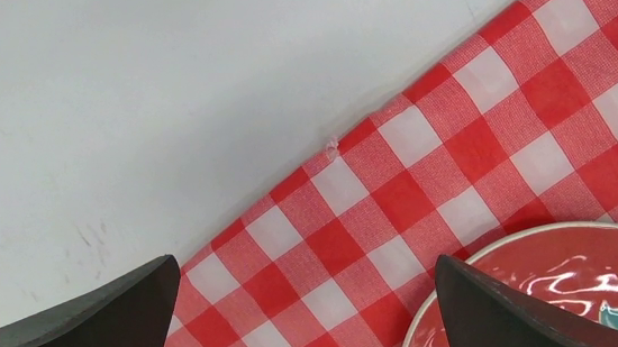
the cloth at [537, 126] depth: 272 millimeters
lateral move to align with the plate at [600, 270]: Right: 181 millimeters
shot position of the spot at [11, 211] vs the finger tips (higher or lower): Higher
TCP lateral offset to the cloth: Right: 143 millimeters
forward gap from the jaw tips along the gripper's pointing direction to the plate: 63 millimeters
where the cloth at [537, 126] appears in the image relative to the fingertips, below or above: Above
